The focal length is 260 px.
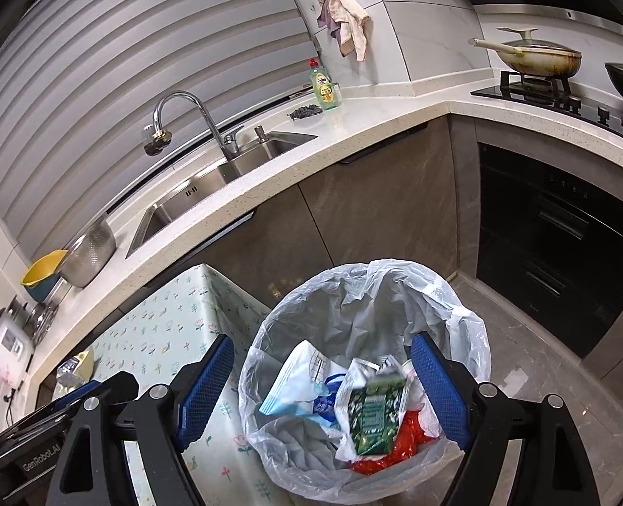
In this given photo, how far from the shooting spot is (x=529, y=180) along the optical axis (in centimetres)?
49.8

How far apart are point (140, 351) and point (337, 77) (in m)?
1.192

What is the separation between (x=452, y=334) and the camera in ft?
0.711

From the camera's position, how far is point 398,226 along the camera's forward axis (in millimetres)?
739

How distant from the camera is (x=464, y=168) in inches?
27.74

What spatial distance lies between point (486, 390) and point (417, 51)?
3.086ft

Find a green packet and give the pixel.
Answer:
(374,412)

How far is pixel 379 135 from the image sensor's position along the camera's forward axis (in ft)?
1.842

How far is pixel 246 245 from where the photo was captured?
0.563 m

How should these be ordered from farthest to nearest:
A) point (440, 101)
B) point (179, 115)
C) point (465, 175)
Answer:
point (179, 115) → point (465, 175) → point (440, 101)

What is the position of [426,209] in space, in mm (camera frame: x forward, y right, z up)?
(761, 355, 140)

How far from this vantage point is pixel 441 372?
79 mm

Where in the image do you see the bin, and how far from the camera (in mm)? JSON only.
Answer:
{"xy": [364, 281], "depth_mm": 296}

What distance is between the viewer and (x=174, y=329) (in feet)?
1.199

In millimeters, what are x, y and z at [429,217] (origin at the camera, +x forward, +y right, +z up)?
(786, 380, 120)

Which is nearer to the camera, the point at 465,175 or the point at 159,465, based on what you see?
the point at 159,465

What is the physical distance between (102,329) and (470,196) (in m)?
1.138

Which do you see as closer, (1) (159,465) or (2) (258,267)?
(1) (159,465)

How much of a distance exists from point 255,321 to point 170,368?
23.6 centimetres
